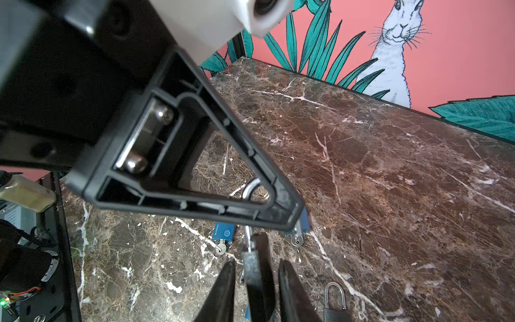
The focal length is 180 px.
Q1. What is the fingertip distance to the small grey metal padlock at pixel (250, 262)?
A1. 1.2 centimetres.

